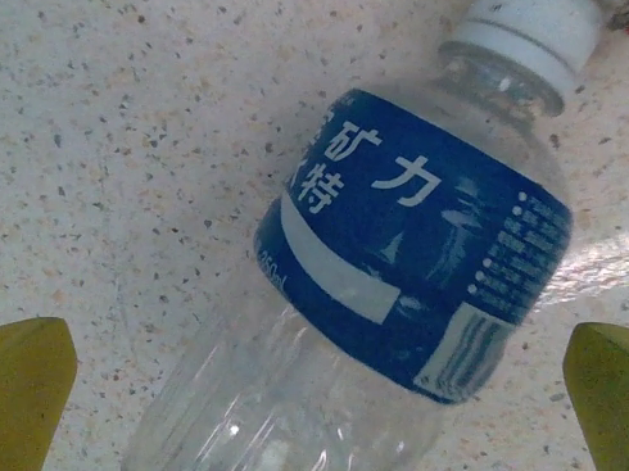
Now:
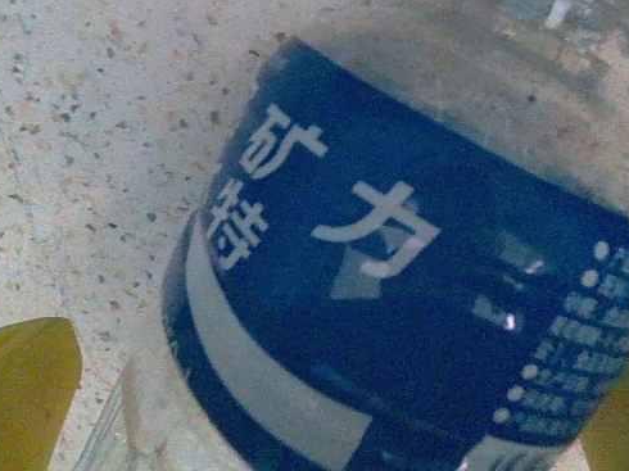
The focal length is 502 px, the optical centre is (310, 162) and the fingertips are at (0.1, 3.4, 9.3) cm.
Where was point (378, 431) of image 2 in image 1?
[402, 298]
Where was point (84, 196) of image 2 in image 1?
[155, 206]
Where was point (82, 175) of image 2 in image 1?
[158, 188]
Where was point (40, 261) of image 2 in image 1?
[107, 260]
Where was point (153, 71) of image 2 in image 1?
[227, 112]
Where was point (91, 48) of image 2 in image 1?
[184, 94]
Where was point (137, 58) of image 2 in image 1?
[217, 103]
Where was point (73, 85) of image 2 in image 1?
[165, 120]
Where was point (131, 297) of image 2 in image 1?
[179, 292]
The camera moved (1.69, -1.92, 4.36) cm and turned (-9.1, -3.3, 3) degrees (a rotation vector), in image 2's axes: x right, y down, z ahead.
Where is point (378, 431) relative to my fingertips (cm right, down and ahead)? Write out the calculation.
Same point in image 1: (402, 298)
Lens distortion: small
With the camera's turn undone = (402, 298) rotated by (9.1, 3.3, -3) degrees = (434, 211)
Shift in y = 211 - 431 = -220 px
Pixels from centre = 211 - 162 = 49 px
Depth = (focal length · move down - pixels from centre · move ahead) / shift = (502 · (-1.92) - 49 · 4.36) / (-220) = (-963.84 - 213.64) / (-220) = -1177.48 / (-220) = 5.4 cm
Right of the camera = (x - centre x) · depth / focal length = (378 - 310) · 5.4 / 502 = 0.7 cm
Down from the camera = (y - centre y) · depth / focal length = (431 - 162) · 5.4 / 502 = 2.9 cm
From the fingertips = (right, down, depth) - fingertips = (0.7, 2.9, 5.4) - (0.1, 3.4, 9.3) = (0.6, -0.5, -3.9) cm
If I closed now, would that point be between the fingertips? no
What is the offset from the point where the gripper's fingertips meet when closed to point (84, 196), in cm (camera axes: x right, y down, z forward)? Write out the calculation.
Same point in image 1: (155, 206)
Lens distortion: small
With the camera's turn undone = (155, 206) rotated by (9.1, 3.3, -3) degrees = (187, 133)
Shift in x = 187 - 84 = 103 px
Pixels from centre = 187 - 310 = -123 px
Depth = (focal length · move right - pixels from centre · move ahead) / shift = (502 · 1.69 - (-123) · 4.36) / 103 = (848.38 - (-536.28)) / 103 = 1384.66 / 103 = 13.4 cm
Right of the camera = (x - centre x) · depth / focal length = (84 - 310) · 13.4 / 502 = -6.0 cm
Down from the camera = (y - centre y) · depth / focal length = (196 - 162) · 13.4 / 502 = 0.9 cm
From the fingertips = (right, down, depth) - fingertips = (-6.0, 0.9, 13.4) - (0.1, 3.4, 9.3) = (-6.1, -2.5, 4.1) cm
If I closed now, would that point be between the fingertips? no
